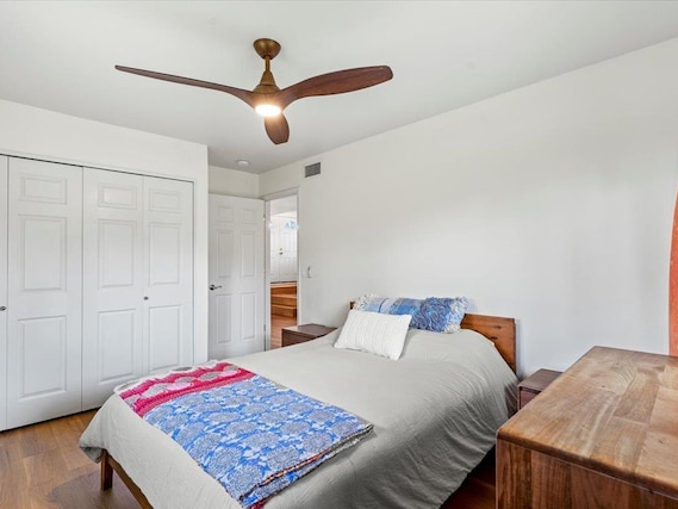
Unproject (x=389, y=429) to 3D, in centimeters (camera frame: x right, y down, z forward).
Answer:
(21, 72, 147)

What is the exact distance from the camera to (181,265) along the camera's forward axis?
3.62 meters

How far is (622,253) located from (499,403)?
115 centimetres

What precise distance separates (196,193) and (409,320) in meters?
2.52

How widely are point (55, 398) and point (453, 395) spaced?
3.11 metres

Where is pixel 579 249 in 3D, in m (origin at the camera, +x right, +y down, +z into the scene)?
(1.52, -0.03, 2.21)

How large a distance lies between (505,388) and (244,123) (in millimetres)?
2870

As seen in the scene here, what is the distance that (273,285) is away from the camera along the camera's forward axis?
856cm

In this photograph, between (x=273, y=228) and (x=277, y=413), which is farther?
(x=273, y=228)

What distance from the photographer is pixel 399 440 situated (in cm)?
146

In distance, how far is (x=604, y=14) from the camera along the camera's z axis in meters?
1.73

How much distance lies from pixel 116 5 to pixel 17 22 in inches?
22.7

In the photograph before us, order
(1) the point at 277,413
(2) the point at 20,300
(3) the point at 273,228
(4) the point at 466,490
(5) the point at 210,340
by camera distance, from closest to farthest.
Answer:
(1) the point at 277,413
(4) the point at 466,490
(2) the point at 20,300
(5) the point at 210,340
(3) the point at 273,228

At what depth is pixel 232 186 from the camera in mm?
4710

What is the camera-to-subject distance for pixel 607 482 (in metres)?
0.69

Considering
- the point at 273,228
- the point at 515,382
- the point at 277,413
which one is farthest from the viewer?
the point at 273,228

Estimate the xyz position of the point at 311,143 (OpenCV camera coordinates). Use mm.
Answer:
(-274, -1127, 3651)

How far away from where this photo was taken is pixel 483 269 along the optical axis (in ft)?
8.75

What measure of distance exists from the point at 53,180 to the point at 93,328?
1.26 metres

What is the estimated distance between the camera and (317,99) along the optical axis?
2640mm

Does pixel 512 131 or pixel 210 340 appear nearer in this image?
pixel 512 131

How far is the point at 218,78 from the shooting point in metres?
2.34

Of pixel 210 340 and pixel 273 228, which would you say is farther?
pixel 273 228
